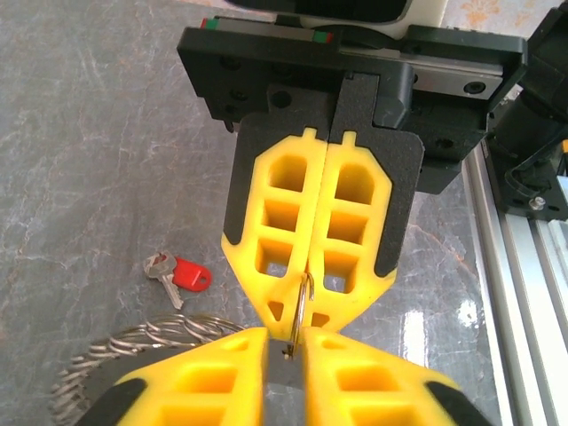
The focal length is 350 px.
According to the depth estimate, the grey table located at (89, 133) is 38 centimeters from the camera.
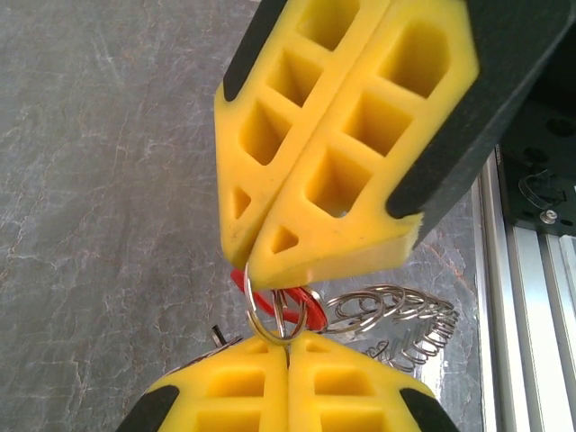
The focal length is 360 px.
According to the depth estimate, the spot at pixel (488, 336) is 27 centimeters from the camera.
